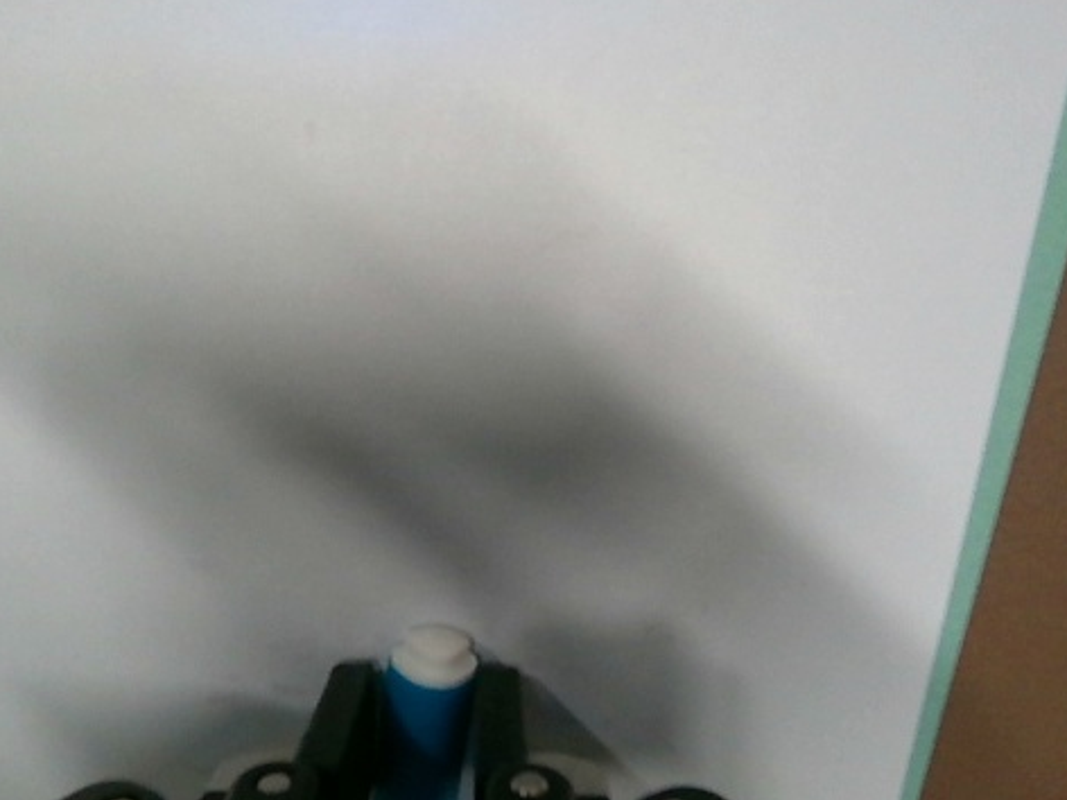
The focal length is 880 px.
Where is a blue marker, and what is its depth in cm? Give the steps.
Location: (430, 667)
Opposite edges: (381, 782), (457, 793)
Size in the image = √((457 − 381)² + (793 − 782)²) = 77 px
Physical size ≈ 1.3 cm
Depth = focal length × physical size / size in the image = 880 × 1.3 / 77 = 14.9 cm
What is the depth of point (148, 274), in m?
0.15
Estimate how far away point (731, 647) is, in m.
0.16
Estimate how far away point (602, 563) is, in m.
0.16
